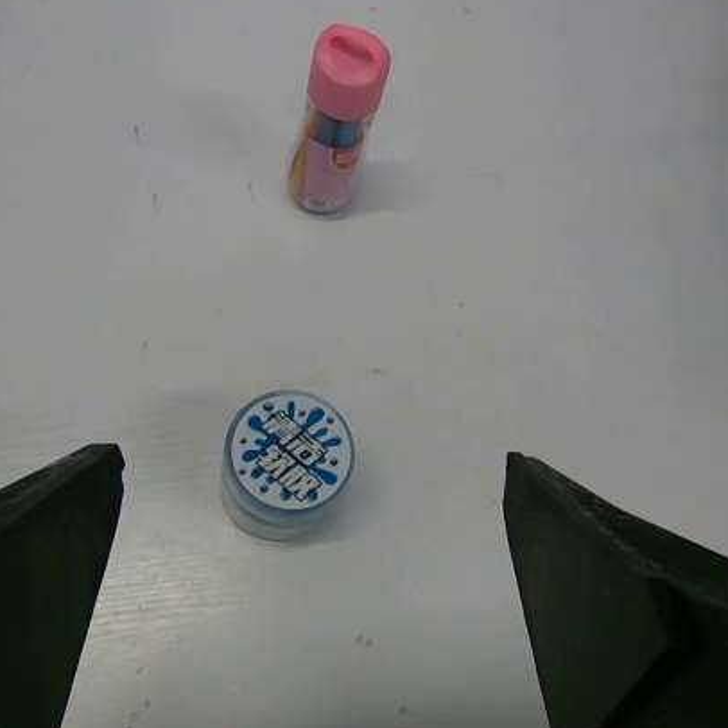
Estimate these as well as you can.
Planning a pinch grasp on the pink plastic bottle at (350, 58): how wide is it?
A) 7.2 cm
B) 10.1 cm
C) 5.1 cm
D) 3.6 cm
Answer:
D) 3.6 cm
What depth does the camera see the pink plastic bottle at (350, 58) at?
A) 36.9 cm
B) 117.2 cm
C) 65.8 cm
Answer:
A) 36.9 cm
